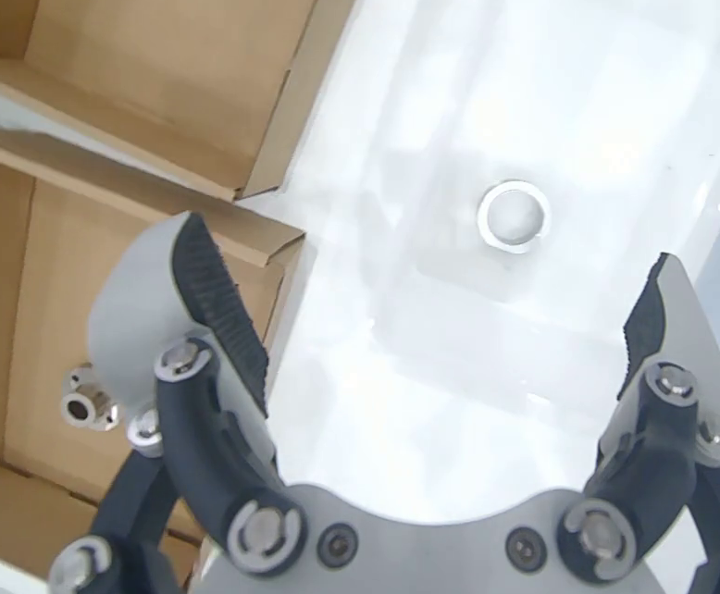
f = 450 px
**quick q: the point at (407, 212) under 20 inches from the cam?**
yes

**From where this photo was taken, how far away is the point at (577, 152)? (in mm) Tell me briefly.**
The camera sees the point at (577, 152) at a depth of 266 millimetres.

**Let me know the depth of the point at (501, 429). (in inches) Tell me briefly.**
From the viewpoint of this photo, the point at (501, 429) is 13.6 inches away.

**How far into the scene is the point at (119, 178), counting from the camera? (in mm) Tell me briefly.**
The z-distance from the camera to the point at (119, 178) is 292 millimetres.

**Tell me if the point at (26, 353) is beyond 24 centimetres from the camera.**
yes

